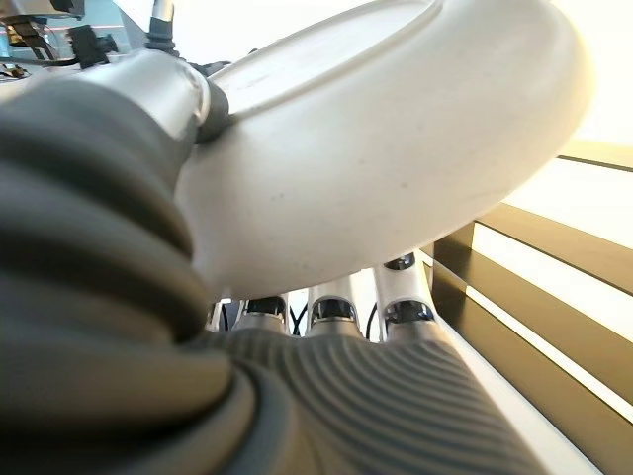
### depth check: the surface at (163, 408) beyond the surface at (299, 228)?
Nope

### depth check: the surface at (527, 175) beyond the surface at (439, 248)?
Nope

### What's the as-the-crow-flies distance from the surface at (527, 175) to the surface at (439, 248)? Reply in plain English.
From the surface at (527, 175) to the surface at (439, 248) it is 790 millimetres.

